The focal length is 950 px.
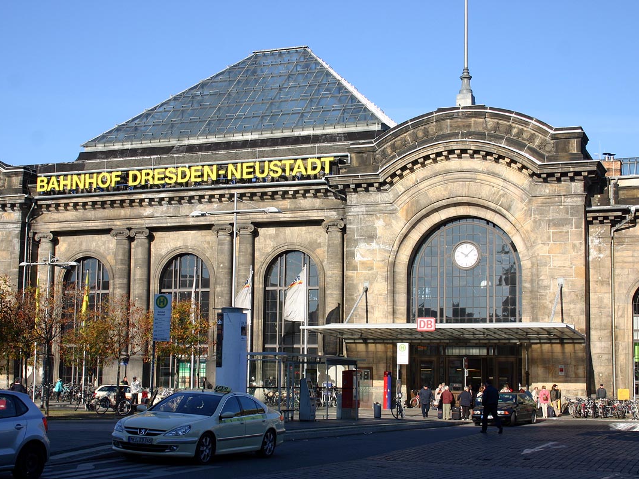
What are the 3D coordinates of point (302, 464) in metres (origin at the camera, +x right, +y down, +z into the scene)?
(-0.37, 4.74, 20.02)

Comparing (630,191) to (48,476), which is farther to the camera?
(630,191)

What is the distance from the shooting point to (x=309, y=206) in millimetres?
51545

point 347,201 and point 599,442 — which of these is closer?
point 599,442

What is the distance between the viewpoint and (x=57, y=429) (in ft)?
94.1

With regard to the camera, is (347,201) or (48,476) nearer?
(48,476)

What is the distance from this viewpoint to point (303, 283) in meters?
45.7

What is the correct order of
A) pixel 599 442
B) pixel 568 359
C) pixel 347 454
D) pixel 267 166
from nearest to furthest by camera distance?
pixel 347 454, pixel 599 442, pixel 568 359, pixel 267 166

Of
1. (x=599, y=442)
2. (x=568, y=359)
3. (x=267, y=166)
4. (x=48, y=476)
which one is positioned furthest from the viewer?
(x=267, y=166)

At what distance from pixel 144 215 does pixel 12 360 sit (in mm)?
10846

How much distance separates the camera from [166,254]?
5442 cm

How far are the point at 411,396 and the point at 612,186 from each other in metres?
14.4

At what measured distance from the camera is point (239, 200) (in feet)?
172

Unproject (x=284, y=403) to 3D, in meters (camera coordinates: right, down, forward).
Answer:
(-1.36, 6.32, 36.74)

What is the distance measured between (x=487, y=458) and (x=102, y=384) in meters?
35.8

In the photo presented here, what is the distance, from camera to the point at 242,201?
52.5m

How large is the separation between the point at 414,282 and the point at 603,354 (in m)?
9.81

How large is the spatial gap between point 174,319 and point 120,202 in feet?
30.4

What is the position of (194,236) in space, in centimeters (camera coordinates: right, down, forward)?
(-706, -15, 5402)

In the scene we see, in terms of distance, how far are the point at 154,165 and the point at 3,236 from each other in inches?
385

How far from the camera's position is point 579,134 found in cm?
4470

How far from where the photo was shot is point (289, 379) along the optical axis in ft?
114

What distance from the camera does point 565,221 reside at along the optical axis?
1760 inches
